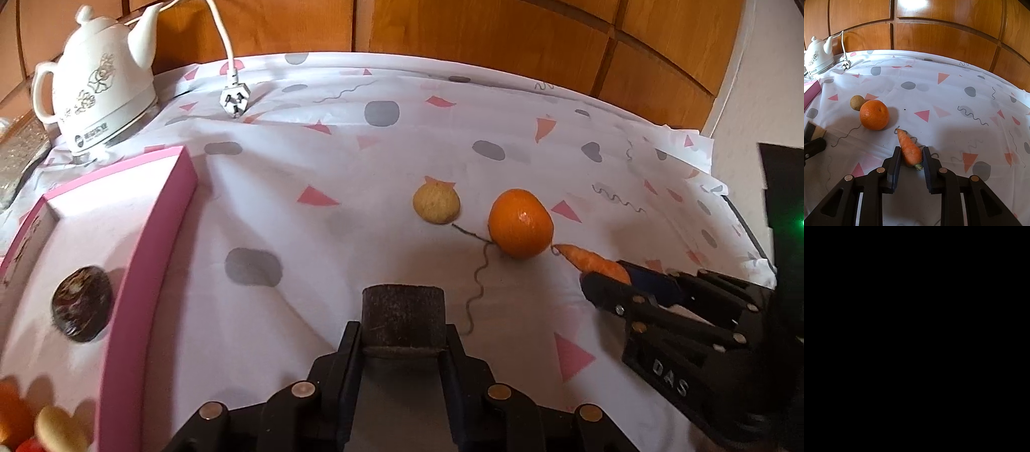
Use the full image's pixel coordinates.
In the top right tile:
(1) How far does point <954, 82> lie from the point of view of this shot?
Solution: It's 21.9 cm away.
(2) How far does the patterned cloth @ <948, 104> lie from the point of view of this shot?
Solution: It's 18.8 cm away.
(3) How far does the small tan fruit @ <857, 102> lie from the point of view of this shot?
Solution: It's 14.5 cm away.
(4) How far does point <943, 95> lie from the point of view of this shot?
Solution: It's 20.3 cm away.
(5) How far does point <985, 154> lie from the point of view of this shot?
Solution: It's 11.9 cm away.
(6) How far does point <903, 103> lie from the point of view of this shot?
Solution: It's 17.8 cm away.
